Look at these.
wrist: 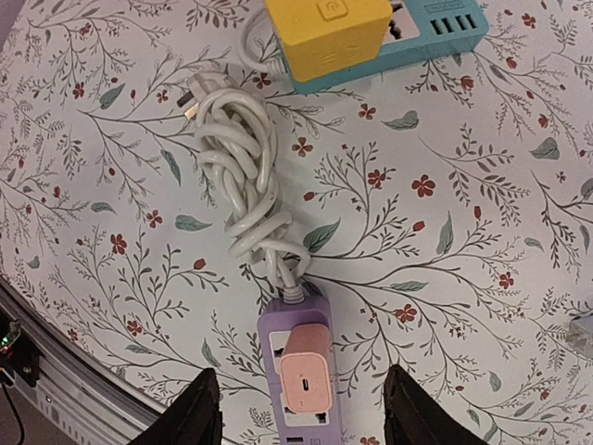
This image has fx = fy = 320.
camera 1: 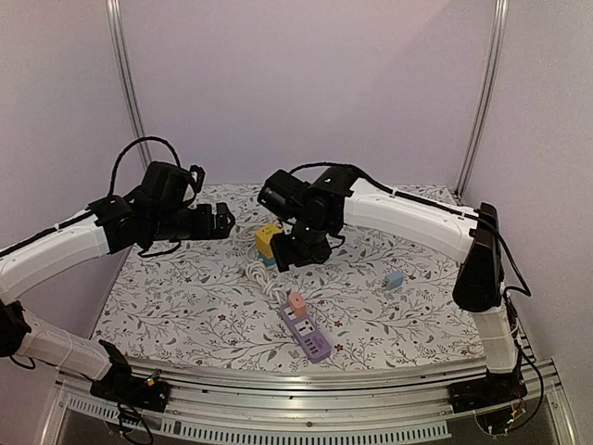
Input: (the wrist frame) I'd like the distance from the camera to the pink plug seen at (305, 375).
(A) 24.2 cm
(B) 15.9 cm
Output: B
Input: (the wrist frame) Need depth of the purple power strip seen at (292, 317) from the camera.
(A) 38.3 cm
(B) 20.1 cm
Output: B
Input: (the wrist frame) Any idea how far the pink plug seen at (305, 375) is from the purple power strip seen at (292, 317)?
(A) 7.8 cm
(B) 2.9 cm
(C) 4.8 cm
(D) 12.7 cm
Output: C
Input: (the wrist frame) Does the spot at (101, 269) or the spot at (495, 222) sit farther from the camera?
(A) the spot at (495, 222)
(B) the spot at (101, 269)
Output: B
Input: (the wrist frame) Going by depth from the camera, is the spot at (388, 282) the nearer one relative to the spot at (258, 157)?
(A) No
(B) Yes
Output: A
